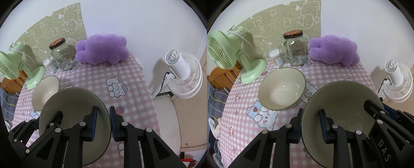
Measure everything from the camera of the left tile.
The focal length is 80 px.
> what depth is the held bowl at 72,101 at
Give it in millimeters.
141
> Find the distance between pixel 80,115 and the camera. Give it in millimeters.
144
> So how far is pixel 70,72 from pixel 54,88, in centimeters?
11.9
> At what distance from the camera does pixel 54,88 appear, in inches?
9.2
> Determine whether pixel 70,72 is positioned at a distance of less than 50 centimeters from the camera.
Yep.
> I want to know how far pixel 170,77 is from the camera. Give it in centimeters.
32.1
